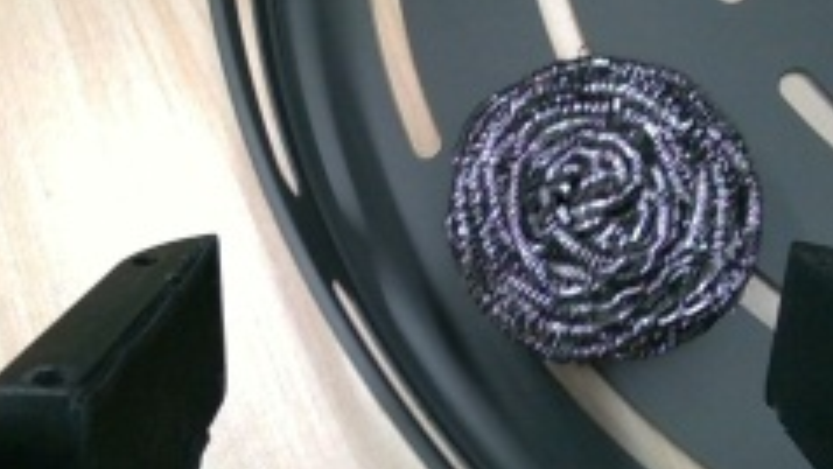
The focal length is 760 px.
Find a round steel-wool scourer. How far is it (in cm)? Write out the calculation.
Position in the image: (607, 211)
Endpoints: (533, 73), (671, 348)
Apparent size = √((671 − 533)² + (348 − 73)²) = 308 px
Actual size ≈ 5.6 cm
Distance from the camera = focal length × actual size / apparent size = 760 × 5.6 / 308 = 13.8 cm
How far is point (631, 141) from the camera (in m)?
0.133
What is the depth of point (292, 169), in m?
0.182
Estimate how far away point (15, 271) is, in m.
0.192
